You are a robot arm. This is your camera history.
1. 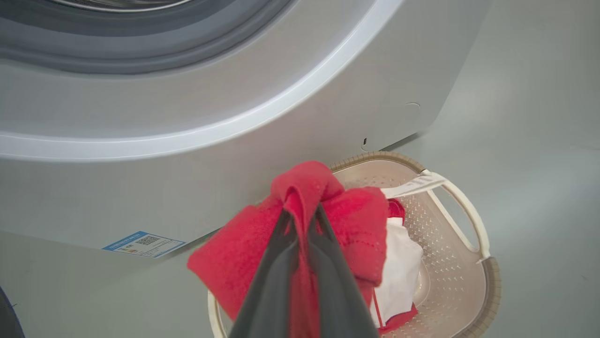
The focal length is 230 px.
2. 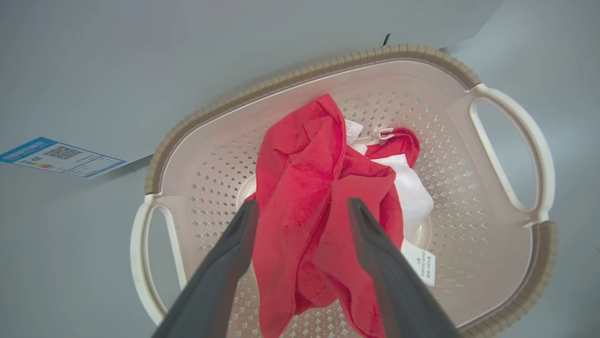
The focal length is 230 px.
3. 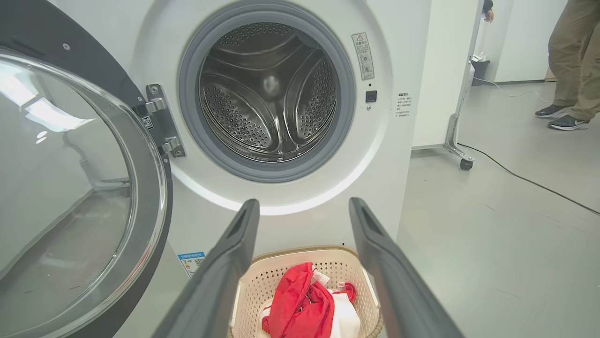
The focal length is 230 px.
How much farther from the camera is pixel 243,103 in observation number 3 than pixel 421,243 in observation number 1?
39.5 centimetres
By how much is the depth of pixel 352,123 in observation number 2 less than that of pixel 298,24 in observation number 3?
10.8 centimetres
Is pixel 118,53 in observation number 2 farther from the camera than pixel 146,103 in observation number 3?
no
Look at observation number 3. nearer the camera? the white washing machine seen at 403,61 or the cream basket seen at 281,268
the white washing machine
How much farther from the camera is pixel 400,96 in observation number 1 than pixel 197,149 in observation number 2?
10.9 centimetres
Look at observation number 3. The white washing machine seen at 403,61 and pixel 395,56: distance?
1.9 centimetres
